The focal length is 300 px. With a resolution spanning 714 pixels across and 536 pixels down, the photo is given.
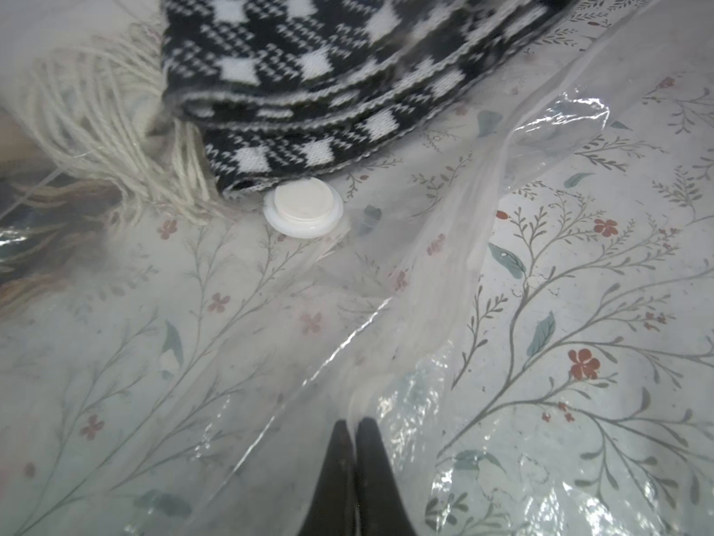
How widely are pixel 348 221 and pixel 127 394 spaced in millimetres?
156

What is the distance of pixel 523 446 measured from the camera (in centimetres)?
13.4

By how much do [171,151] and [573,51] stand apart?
1.119 feet

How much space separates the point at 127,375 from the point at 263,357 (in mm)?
78

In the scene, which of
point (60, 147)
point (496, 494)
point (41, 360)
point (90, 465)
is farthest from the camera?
point (60, 147)

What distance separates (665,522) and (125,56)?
0.359 meters

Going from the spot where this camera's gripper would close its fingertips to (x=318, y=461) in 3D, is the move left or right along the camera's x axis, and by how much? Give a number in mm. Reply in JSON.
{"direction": "left", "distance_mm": 20}

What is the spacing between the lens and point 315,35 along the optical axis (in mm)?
181

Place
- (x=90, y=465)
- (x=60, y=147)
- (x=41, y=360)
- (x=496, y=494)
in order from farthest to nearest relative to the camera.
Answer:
(x=60, y=147), (x=41, y=360), (x=90, y=465), (x=496, y=494)

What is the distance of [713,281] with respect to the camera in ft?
0.509

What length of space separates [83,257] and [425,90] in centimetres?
26.7

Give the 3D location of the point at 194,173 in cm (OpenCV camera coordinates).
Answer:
(-11.6, -6.3, 21.7)

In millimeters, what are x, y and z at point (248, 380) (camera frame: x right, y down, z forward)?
(-58, 56, 162)

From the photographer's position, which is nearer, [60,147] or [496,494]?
[496,494]

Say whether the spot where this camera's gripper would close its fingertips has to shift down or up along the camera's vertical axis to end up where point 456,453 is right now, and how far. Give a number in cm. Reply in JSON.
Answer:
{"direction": "down", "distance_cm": 3.0}

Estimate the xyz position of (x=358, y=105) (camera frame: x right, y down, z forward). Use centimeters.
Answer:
(0.1, -10.5, 20.7)

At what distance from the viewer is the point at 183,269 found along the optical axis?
20.0 centimetres

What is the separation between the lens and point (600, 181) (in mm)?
193

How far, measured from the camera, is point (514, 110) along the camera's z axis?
23.4 centimetres

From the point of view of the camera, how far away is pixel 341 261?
191 mm

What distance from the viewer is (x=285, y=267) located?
0.192 metres

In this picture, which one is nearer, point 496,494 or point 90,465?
point 496,494

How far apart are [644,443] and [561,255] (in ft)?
0.299

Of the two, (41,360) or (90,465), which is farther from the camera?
(41,360)

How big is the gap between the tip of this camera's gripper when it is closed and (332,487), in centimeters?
2.7

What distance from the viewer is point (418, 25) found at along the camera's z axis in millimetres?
200

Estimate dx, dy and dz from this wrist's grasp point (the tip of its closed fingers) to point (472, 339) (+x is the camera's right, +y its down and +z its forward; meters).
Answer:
(0.059, -0.014, 0.063)
